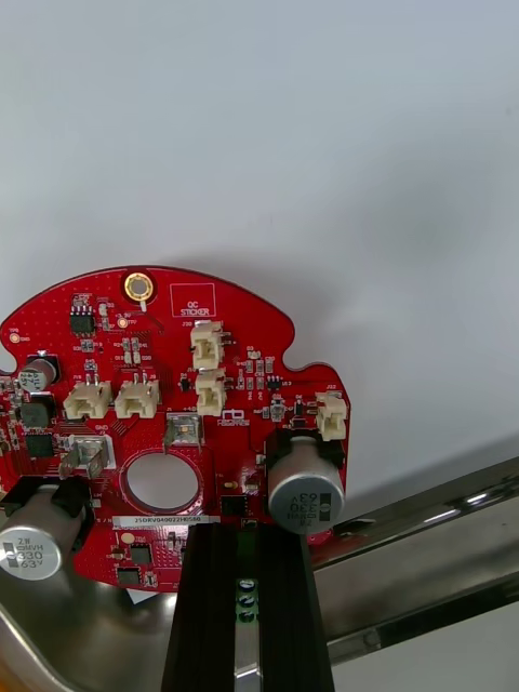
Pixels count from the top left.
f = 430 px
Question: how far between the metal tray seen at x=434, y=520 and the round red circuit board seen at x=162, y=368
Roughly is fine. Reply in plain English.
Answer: The segment joining the metal tray seen at x=434, y=520 and the round red circuit board seen at x=162, y=368 has a length of 0.11 m.

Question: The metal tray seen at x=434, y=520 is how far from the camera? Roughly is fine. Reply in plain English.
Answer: The distance from the camera to the metal tray seen at x=434, y=520 comes out to 0.15 m.

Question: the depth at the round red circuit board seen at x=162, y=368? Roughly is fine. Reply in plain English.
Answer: The scene depth at the round red circuit board seen at x=162, y=368 is 0.10 m.

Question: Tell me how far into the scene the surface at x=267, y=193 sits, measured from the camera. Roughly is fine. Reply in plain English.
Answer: Relative to the camera, the surface at x=267, y=193 sits at a depth of 0.12 m.

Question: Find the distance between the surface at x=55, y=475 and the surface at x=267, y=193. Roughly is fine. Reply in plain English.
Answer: Going straight from the surface at x=55, y=475 to the surface at x=267, y=193 covers 0.09 m.

